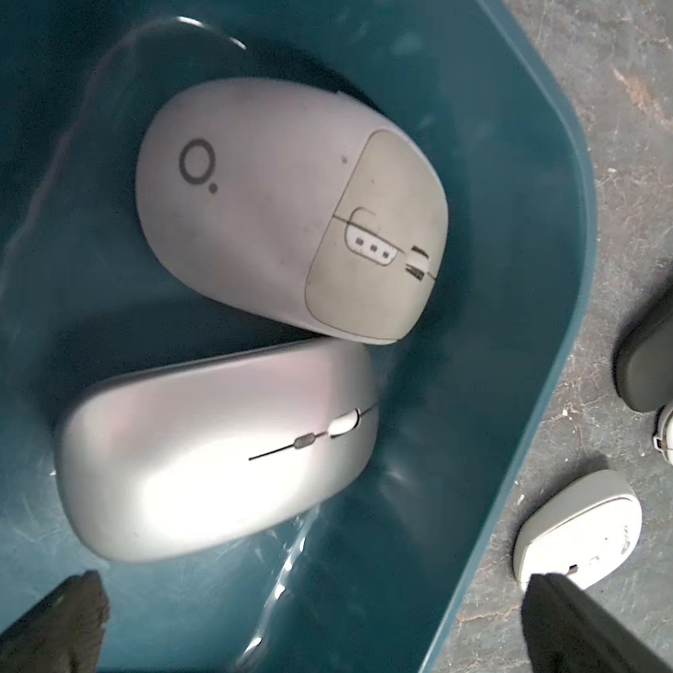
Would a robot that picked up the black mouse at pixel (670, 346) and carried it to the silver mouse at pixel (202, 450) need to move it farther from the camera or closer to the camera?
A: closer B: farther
A

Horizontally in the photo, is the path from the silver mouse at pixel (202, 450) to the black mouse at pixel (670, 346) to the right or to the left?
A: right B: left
A

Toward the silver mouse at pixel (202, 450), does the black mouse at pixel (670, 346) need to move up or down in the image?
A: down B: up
A

